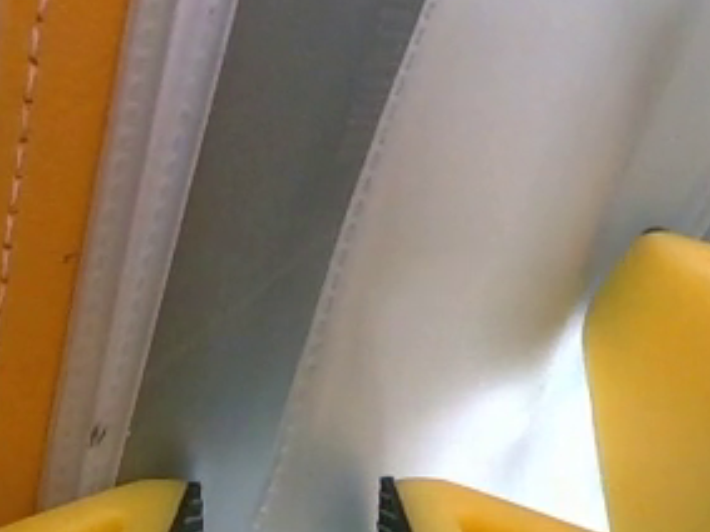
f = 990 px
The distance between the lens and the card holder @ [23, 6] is 6 cm.
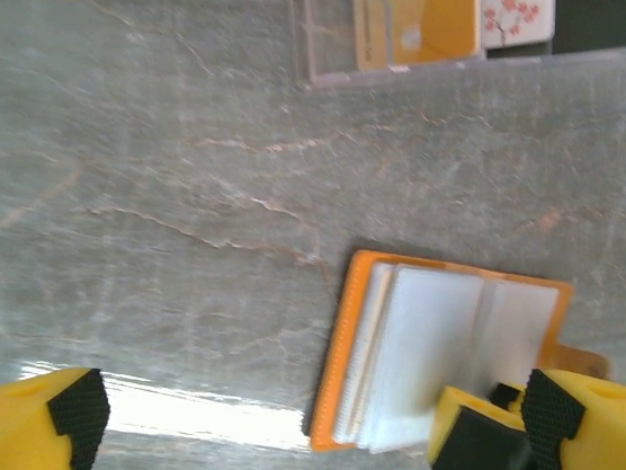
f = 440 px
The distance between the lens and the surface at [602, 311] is 31 cm.
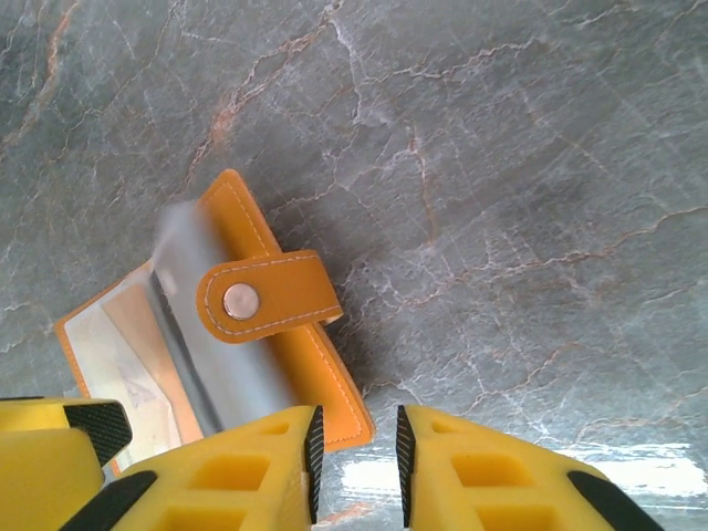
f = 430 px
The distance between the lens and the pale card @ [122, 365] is 20 cm.
